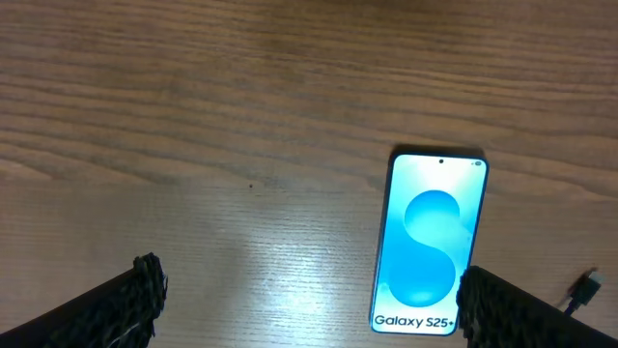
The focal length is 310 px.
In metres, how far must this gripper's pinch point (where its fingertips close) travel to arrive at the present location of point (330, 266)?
0.172

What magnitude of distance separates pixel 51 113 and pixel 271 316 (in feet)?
0.761

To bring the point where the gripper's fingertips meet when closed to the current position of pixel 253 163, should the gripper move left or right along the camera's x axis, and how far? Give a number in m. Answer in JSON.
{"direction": "left", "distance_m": 0.043}

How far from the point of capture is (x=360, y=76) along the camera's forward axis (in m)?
0.228

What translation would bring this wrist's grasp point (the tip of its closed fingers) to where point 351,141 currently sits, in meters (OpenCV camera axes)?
(0.031, -0.058, 0.143)

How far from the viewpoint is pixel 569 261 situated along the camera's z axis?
0.878ft

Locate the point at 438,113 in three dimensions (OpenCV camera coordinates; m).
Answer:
(0.096, -0.046, 0.236)

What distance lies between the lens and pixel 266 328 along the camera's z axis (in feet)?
0.893

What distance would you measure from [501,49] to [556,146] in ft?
0.294

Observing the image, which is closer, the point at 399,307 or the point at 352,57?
the point at 352,57

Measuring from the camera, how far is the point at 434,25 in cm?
22.2

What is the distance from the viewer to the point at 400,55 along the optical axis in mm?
226

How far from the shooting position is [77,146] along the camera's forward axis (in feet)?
0.760

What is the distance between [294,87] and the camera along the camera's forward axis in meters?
0.228

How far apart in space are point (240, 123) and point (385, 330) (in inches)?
8.27

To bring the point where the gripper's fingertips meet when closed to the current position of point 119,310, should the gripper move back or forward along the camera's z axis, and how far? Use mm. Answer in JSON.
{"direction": "back", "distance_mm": 17}

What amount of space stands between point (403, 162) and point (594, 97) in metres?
0.156

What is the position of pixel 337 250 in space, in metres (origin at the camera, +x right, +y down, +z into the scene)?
(0.021, 0.063, 0.258)

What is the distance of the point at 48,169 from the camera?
0.770 feet

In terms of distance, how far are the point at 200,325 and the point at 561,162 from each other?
32.8cm

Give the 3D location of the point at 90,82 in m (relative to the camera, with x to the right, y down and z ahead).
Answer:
(-0.158, -0.066, 0.222)

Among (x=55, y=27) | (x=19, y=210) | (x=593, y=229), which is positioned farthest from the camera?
(x=593, y=229)

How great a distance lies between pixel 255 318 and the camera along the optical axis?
0.885 ft

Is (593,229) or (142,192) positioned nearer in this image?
(142,192)

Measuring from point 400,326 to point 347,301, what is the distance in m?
0.050

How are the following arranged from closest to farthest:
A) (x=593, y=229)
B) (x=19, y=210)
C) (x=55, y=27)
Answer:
1. (x=55, y=27)
2. (x=19, y=210)
3. (x=593, y=229)

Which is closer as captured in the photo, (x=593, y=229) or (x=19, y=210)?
(x=19, y=210)
